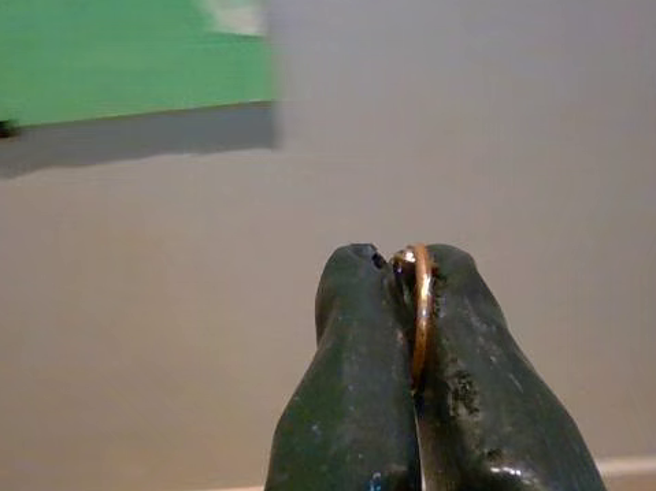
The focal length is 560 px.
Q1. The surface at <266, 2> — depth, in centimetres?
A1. ~40.4 centimetres

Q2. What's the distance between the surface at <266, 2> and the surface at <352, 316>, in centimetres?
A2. ~38.2 centimetres

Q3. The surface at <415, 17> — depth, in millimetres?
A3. ~413 millimetres

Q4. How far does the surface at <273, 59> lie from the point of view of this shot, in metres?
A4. ~0.426 metres

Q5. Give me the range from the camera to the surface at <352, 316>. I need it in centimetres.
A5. ~7.4 centimetres

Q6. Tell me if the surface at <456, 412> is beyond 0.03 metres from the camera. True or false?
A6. true

